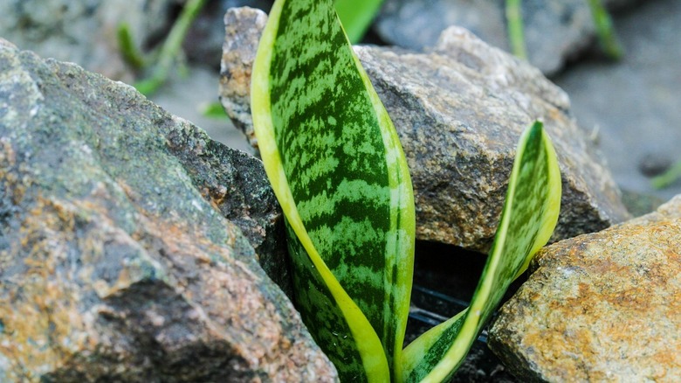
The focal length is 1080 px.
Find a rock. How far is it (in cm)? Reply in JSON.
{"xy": [465, 132], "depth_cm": 42.4}
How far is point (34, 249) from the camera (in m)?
0.32
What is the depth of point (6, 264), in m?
0.32
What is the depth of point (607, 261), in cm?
38.2
